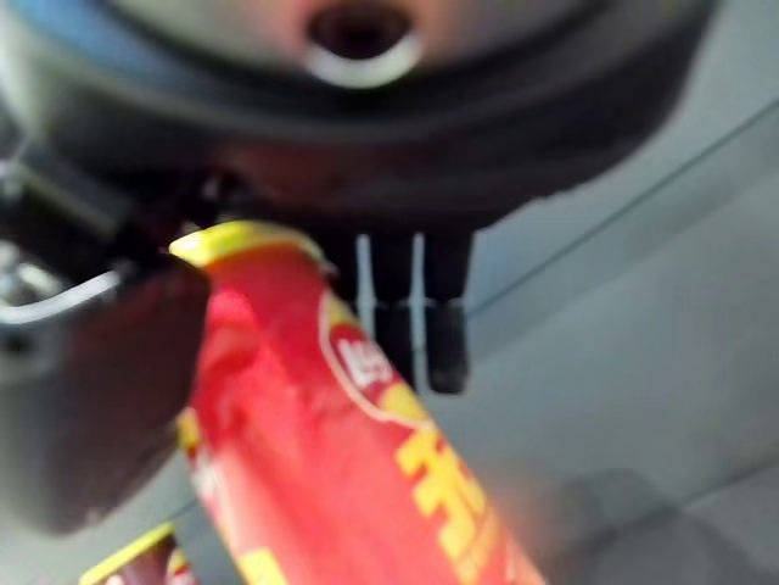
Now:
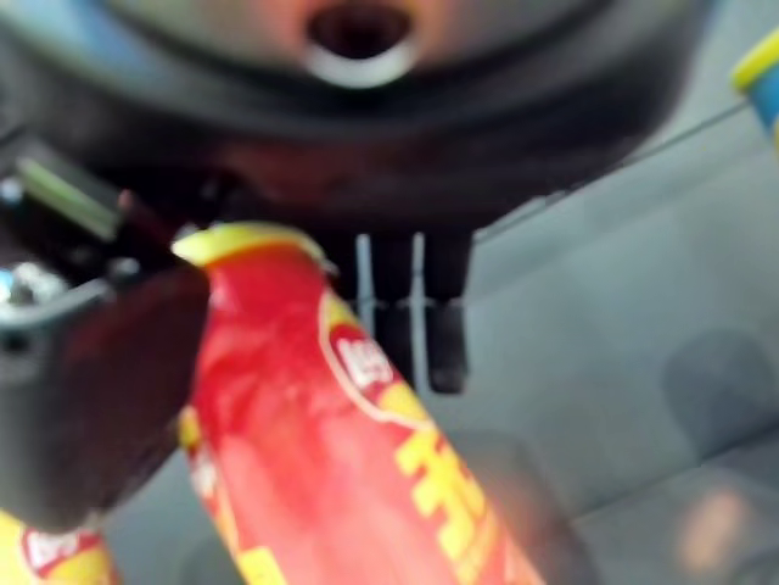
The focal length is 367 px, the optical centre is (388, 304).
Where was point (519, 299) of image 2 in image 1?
[681, 247]
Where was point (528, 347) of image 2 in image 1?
[700, 294]
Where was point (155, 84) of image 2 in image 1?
on the gripper
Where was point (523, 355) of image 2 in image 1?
[695, 302]
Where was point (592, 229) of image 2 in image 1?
[755, 163]
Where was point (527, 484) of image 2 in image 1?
[717, 427]
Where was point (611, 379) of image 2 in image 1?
out of view
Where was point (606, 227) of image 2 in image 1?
[772, 157]
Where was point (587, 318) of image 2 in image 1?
[764, 255]
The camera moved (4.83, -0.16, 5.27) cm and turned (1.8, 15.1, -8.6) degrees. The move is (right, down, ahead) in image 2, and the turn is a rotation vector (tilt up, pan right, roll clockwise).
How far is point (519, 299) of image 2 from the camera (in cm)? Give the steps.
Same point in image 1: (681, 247)
Lens distortion: small
Corrected for the turn = (681, 247) rotated by (-1.8, -15.1, 8.6) degrees = (551, 297)
Disparity in x = 551 - 519 = 32 px
Pixels from centre = 551 - 388 = 163 px
Depth = (focal length * move right - pixels from centre * move ahead) / disparity = (367 * 4.83 - 163 * 5.27) / 32 = (1772.61 - 859.01) / 32 = 913.6 / 32 = 28.6 cm
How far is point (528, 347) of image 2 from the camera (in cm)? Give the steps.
Same point in image 1: (700, 294)
Lens distortion: small
Corrected for the turn = (700, 294) rotated by (-1.8, -15.1, 8.6) degrees = (559, 339)
Disparity in x = 559 - 528 = 31 px
Pixels from centre = 559 - 388 = 171 px
Depth = (focal length * move right - pixels from centre * move ahead) / disparity = (367 * 4.83 - 171 * 5.27) / 31 = (1772.61 - 901.17) / 31 = 871.44 / 31 = 28.1 cm
